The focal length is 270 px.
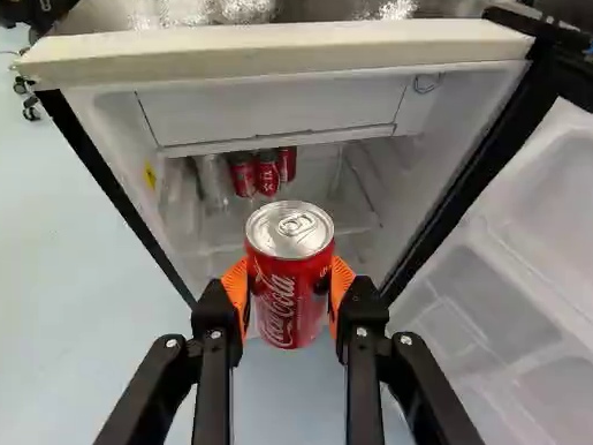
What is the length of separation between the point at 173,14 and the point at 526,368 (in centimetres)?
53.3

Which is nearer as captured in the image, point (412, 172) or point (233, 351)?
point (233, 351)

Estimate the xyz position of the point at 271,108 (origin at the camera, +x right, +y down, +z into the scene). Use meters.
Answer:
(-0.033, -0.145, 0.349)

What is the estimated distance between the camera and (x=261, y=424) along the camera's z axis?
0.686 m

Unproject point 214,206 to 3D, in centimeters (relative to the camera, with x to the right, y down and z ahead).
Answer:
(-18.9, -3.6, 62.6)

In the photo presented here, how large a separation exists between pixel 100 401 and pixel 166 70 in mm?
872

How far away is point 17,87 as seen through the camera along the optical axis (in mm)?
1583

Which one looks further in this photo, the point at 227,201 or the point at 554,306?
the point at 227,201

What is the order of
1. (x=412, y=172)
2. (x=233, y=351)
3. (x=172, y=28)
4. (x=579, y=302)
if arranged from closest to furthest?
(x=233, y=351), (x=172, y=28), (x=579, y=302), (x=412, y=172)

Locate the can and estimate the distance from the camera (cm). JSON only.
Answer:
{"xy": [287, 304], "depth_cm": 14.3}

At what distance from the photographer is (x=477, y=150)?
1.142ft

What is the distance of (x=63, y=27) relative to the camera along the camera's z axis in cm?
22.8

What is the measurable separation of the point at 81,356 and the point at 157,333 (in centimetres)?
21.2

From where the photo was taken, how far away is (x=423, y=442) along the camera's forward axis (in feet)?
0.329

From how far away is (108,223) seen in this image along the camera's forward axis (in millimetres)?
1049

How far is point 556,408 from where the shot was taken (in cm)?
30.0

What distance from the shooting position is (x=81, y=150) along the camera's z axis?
0.255 meters

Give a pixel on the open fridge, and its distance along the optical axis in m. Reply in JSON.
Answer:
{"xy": [279, 48], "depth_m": 0.215}

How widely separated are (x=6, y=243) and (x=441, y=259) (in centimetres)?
141.4
